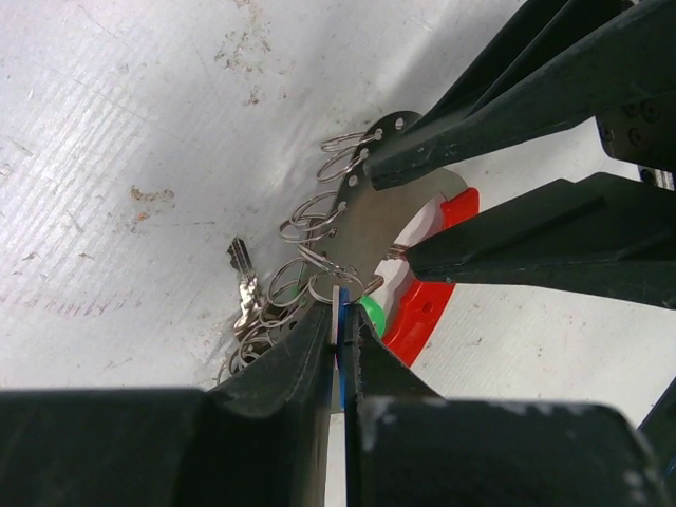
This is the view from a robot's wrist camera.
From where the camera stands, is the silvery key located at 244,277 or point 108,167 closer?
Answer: point 108,167
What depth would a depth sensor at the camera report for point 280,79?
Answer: about 17.8 cm
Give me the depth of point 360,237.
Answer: about 20.1 cm
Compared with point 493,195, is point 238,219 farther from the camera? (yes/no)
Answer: no
